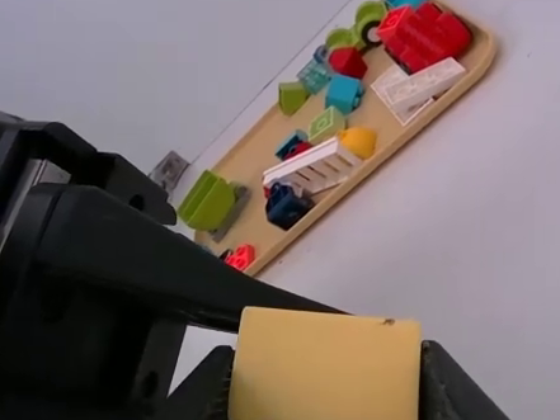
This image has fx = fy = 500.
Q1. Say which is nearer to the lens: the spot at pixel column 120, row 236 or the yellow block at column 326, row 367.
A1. The yellow block at column 326, row 367

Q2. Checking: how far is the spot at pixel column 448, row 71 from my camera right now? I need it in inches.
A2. About 15.1 inches

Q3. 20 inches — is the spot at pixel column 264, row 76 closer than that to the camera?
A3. No

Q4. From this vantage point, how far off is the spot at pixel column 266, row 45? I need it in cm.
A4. About 73.9 centimetres

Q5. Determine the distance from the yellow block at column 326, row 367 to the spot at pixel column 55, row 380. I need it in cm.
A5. About 7.0 centimetres

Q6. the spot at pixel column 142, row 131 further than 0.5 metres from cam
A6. Yes

